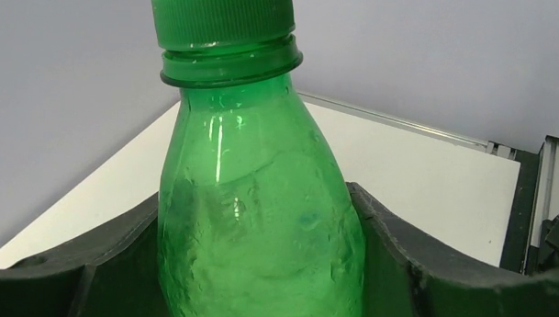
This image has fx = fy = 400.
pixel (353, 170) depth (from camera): 72.0 centimeters
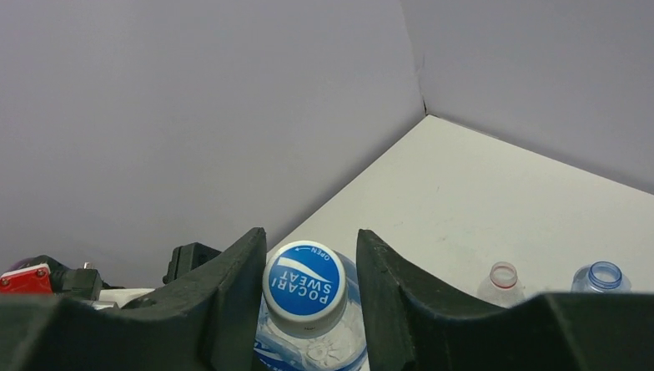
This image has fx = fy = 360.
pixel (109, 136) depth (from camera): 56.9 centimeters
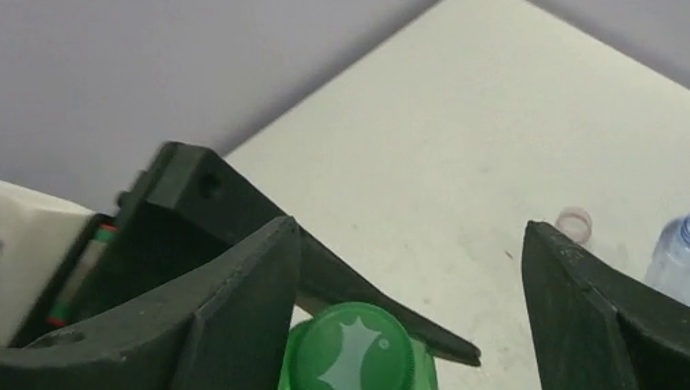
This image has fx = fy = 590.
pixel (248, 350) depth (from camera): 10.7 centimeters
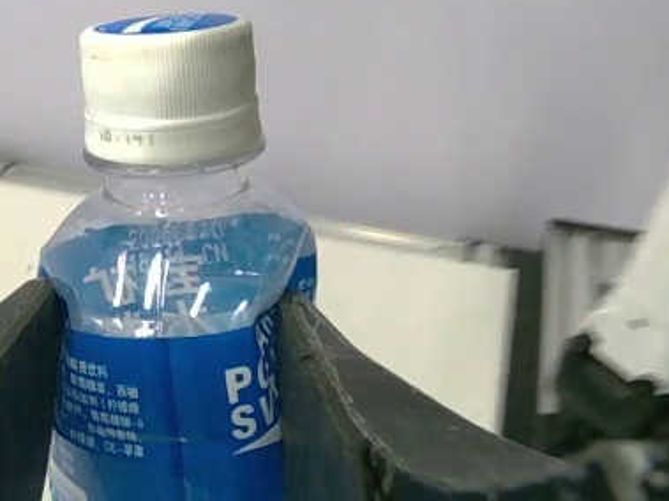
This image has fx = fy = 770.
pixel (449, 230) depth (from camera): 92.1 centimeters
